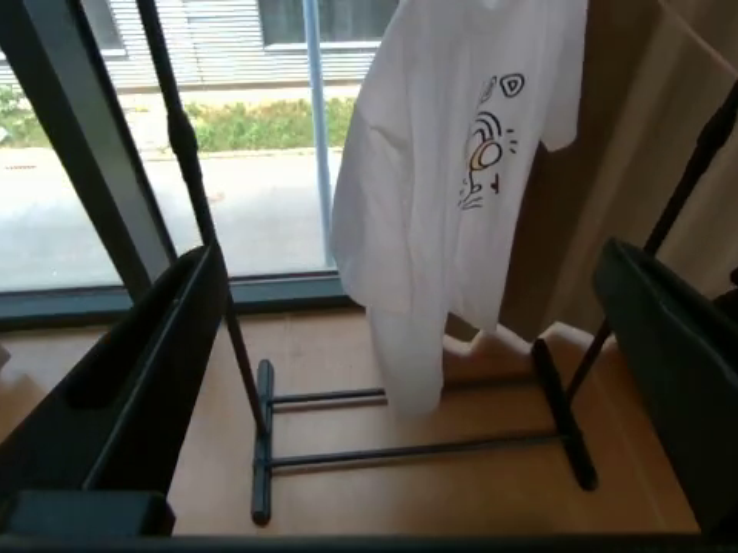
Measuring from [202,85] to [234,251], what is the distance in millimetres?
540

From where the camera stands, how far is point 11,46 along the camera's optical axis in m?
0.818

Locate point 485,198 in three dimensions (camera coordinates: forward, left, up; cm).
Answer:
(83.6, -19.6, 13.0)

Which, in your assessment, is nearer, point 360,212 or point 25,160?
point 360,212

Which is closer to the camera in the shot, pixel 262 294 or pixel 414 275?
pixel 414 275

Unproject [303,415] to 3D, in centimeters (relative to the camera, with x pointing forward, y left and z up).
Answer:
(127.4, 16.3, -35.4)

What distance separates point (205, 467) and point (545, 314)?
939mm

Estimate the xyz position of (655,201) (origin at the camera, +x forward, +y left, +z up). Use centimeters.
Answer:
(107.1, -62.6, 16.2)

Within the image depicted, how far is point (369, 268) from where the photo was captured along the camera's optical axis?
1.834 feet

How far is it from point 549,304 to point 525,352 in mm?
174

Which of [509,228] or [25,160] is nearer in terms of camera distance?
[509,228]

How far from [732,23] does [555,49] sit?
14.83 inches

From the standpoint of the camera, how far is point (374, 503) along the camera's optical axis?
3.728 ft

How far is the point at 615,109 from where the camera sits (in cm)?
87.7

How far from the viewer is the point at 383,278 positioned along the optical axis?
1.876ft

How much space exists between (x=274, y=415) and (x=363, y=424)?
22.8cm

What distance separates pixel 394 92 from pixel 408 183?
0.103m

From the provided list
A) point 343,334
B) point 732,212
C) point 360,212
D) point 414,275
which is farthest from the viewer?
point 343,334

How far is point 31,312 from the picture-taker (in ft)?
4.616

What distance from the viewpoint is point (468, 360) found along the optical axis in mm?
1386

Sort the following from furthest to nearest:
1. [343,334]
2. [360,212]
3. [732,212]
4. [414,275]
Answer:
[343,334] > [732,212] > [414,275] > [360,212]

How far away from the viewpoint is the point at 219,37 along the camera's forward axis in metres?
1.001

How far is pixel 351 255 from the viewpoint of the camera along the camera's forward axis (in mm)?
570
